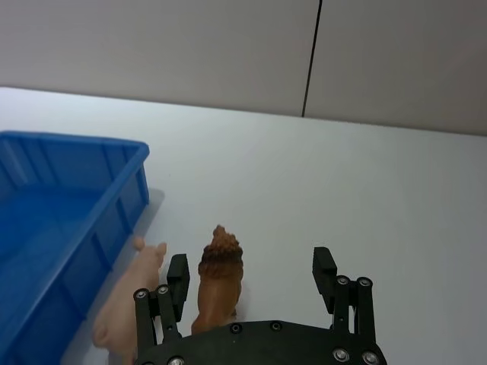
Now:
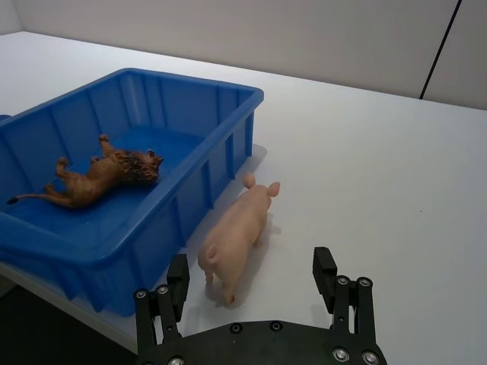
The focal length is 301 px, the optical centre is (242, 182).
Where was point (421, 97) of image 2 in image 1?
[302, 115]
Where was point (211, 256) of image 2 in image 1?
[101, 338]
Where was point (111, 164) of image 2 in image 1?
out of view
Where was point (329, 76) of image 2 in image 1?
[222, 102]
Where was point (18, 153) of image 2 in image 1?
out of view
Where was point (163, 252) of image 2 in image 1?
[57, 337]
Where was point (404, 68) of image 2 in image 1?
[284, 91]
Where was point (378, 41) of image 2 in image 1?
[258, 69]
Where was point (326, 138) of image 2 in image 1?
[221, 171]
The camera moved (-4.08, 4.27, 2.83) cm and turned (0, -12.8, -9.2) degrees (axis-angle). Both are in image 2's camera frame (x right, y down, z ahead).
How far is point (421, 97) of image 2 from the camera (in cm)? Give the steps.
Same point in image 1: (302, 115)
Lens distortion: small
Without the rotation = (302, 115) rotated by (0, 12.8, 9.2) degrees = (387, 127)
Shift in x = 387 - 421 = -34 px
Pixels from centre = 387 - 242 = 145 px
Depth = (focal length * move right - pixels from centre * move ahead) / shift = (301 * (-4.08) - 145 * 2.83) / (-34) = (-1228.08 - 410.35) / (-34) = -1638.43 / (-34) = 48.2 cm
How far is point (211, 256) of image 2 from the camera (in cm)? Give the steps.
Same point in image 1: (101, 338)
Lens distortion: small
Without the rotation = (101, 338) rotated by (0, 12.8, 9.2) degrees = (156, 308)
Shift in x = 156 - 211 = -55 px
Pixels from centre = 156 - 242 = -86 px
Depth = (focal length * move right - pixels from centre * move ahead) / shift = (301 * (-4.08) - (-86) * 2.83) / (-55) = (-1228.08 - (-243.38)) / (-55) = -984.7 / (-55) = 17.9 cm
